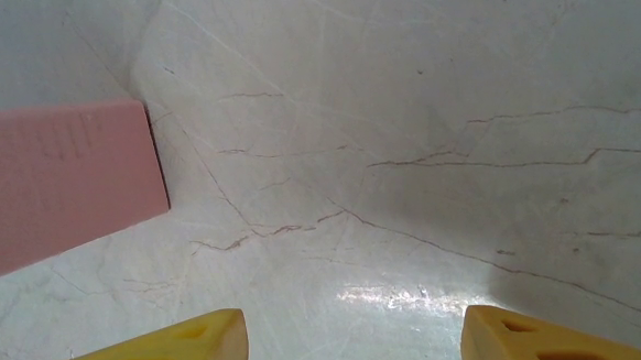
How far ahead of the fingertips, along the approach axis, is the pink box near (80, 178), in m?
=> Roughly 0.048 m.
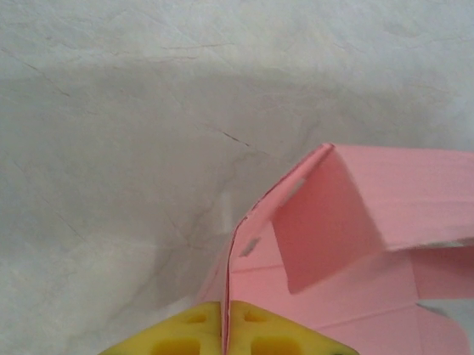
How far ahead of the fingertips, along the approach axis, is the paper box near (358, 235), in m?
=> Roughly 0.019 m.
